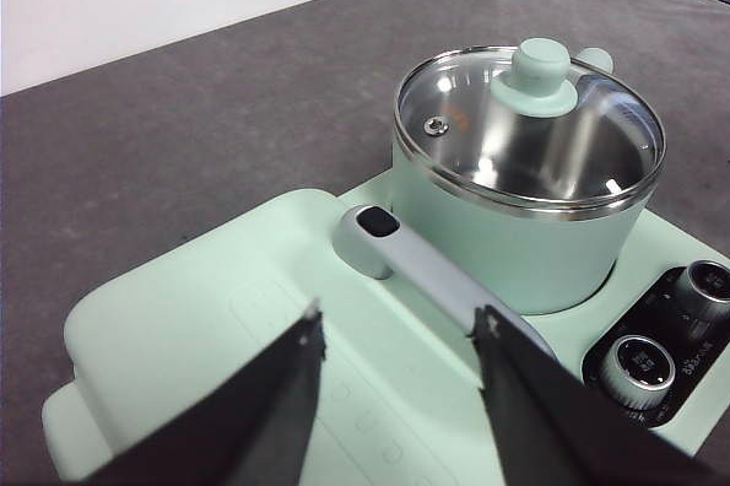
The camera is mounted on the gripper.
Q1. What is the full left/right, up/down, forward/back move of the jaws toward the lid? Use a full sentence.
A1. To bring the fingertips to the lid, the gripper must move 6.9 cm right, 0.2 cm up and 19.9 cm forward.

